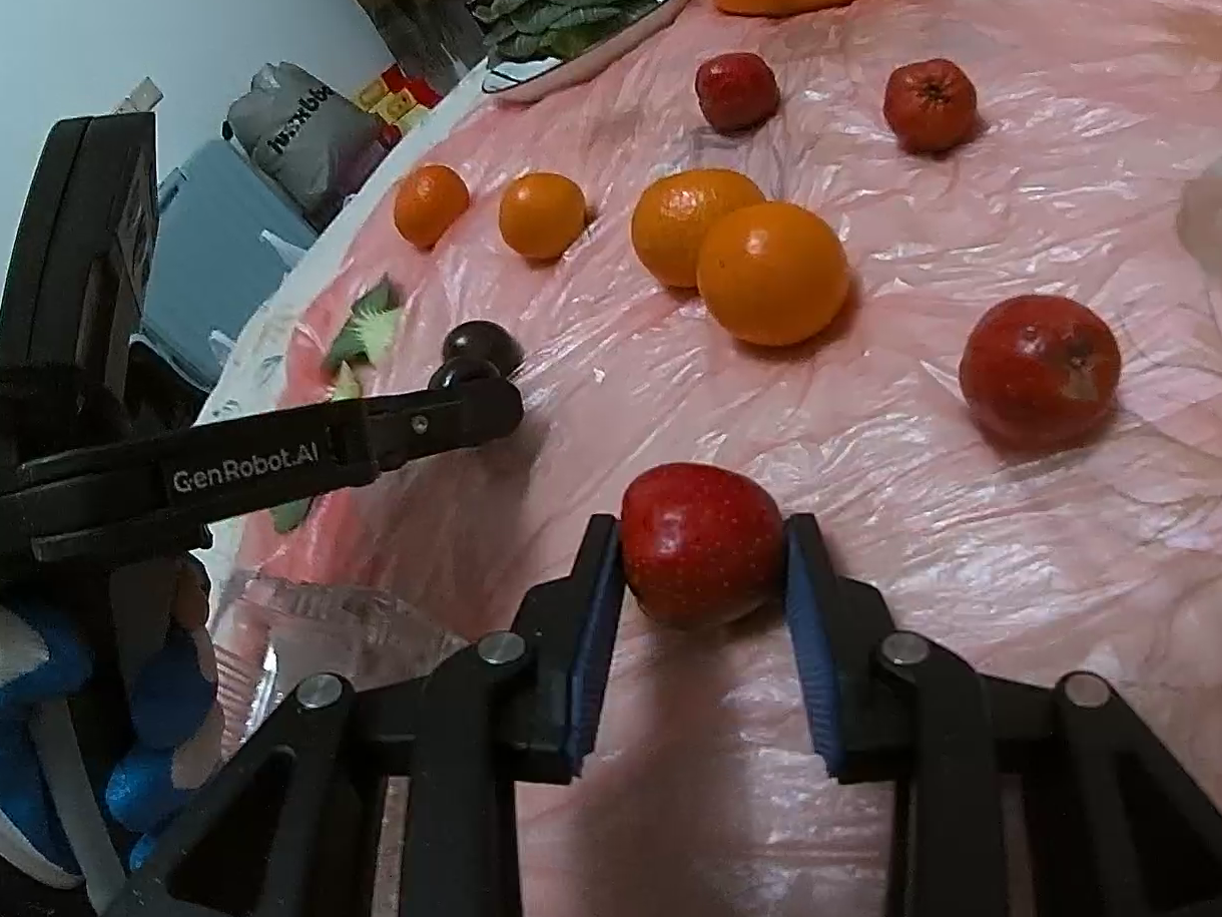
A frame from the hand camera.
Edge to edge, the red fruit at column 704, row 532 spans 1.1in.
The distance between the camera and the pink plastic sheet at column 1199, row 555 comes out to 3.2in.
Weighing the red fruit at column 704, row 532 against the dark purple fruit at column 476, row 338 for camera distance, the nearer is the red fruit.
